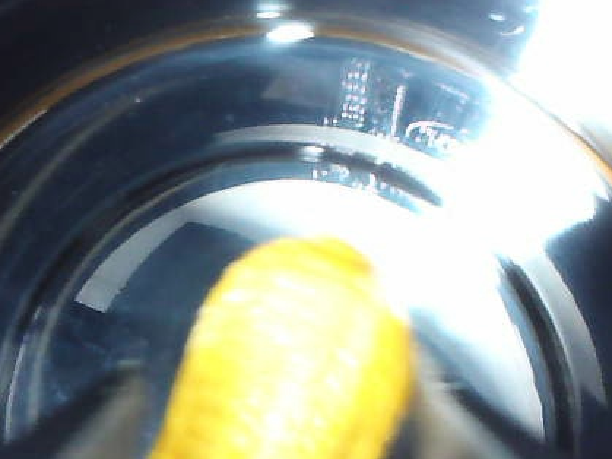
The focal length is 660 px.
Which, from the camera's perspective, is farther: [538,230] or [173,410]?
[538,230]

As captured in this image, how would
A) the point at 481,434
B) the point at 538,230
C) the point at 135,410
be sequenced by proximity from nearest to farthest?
the point at 481,434
the point at 135,410
the point at 538,230

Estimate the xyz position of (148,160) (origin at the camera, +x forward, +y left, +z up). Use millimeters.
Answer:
(172, 41, 18)

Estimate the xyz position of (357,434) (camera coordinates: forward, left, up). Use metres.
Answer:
(0.114, -0.009, -0.036)

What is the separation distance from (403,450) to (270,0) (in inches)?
4.10

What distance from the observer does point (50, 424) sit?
0.368 ft

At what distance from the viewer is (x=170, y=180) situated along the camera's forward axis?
0.176 meters

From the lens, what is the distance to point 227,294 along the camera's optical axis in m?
0.123

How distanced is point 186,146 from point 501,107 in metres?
0.079

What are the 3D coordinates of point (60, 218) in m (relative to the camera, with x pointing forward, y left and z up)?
(0.168, 0.063, 0.003)

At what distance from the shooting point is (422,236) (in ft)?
0.562

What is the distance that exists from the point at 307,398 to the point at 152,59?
0.092m

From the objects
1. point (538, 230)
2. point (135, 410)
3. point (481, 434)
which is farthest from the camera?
point (538, 230)

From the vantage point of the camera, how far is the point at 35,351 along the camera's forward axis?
167 mm

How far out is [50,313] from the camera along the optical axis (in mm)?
169

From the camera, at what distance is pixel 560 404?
0.511ft

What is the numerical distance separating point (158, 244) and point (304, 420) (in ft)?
0.262

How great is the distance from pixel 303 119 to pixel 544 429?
98 mm

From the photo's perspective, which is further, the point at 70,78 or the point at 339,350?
the point at 70,78

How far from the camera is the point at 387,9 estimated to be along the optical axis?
0.145 m

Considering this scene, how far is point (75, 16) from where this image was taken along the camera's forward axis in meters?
0.143

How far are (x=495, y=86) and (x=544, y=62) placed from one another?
0.015m
